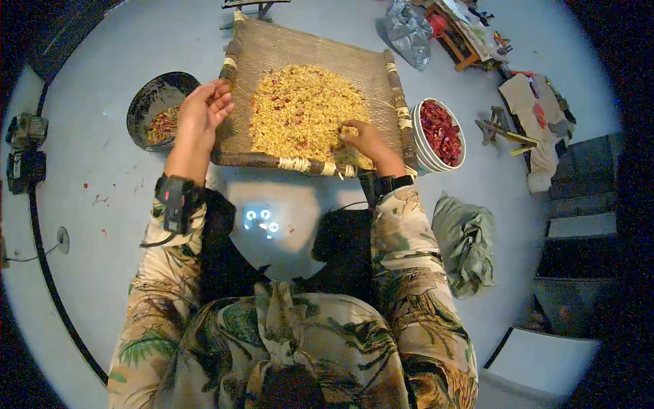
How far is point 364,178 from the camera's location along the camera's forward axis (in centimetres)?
42.6

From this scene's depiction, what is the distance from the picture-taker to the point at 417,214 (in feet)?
1.102

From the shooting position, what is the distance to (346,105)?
1.904ft

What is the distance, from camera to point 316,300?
0.267 metres

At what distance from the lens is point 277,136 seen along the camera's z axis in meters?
0.532

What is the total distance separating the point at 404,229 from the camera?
0.333 metres

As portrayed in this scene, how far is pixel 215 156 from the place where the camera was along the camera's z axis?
427 mm

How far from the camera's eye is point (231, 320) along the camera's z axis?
20.4 centimetres

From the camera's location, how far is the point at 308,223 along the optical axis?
2.740 feet
